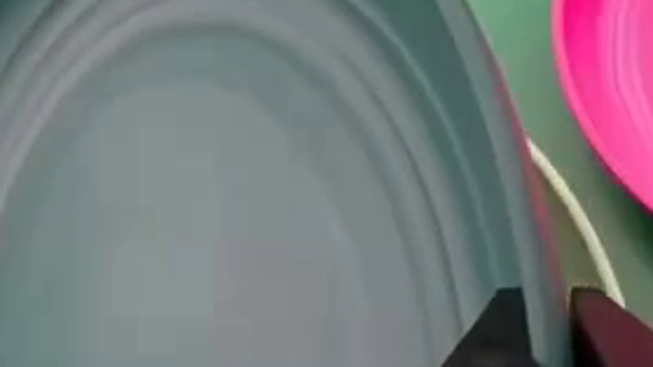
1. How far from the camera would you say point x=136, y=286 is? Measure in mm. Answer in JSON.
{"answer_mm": 172}
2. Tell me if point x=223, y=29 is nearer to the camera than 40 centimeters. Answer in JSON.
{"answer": true}
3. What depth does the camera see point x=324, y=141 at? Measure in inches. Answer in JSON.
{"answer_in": 5.7}
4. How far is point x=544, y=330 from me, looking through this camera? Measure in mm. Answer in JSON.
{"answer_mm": 83}
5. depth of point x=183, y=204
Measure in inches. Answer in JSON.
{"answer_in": 6.5}
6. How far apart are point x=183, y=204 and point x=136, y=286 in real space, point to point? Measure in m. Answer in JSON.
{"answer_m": 0.021}
